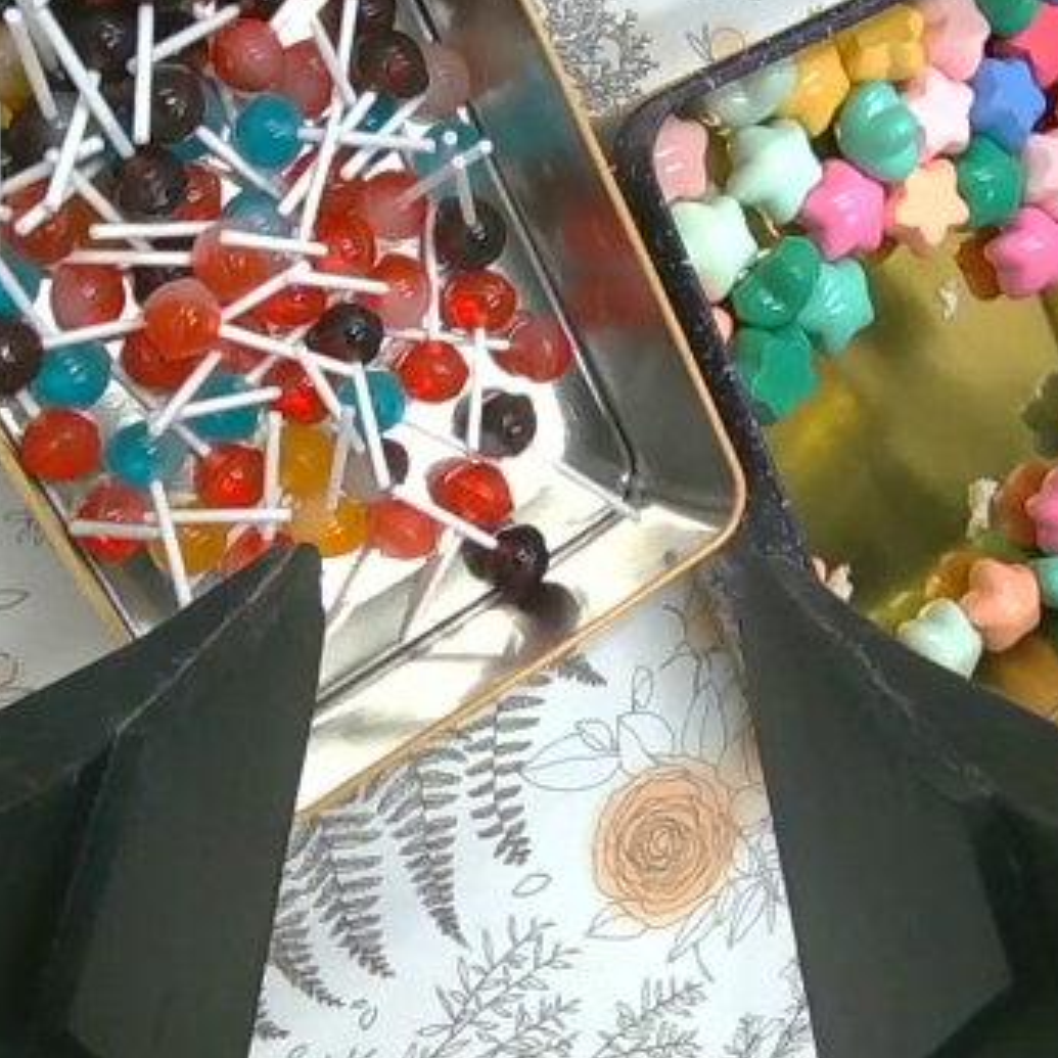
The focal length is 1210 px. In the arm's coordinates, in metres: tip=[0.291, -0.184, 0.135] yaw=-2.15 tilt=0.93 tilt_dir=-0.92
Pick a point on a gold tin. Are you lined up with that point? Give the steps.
Gold tin: pixel (630, 415)
Spot straight below the gripper: (327, 512)
Gap right in the image ~ 0.068 m
Gap up in the image ~ 0.020 m
Image right, in the arm's axes = (cos(yaw), sin(yaw)) = (cos(-2.15), sin(-2.15)) = (-0.547, -0.837)
Image up, in the arm's axes = (-sin(yaw), cos(yaw)) = (0.837, -0.547)
Move = gap right * image right + gap up * image up = 0.068 * (-0.547, -0.837) + 0.020 * (0.837, -0.547) = (-0.020, -0.068) m
New position = tip + move = (0.291, -0.184) + (-0.020, -0.068) = (0.271, -0.252) m
Length of the move = sqrt((-0.020)**2 + (-0.068)**2) = 0.071 m
Lined up (within 0.02 m)? 0.071 >= 0.02, so no
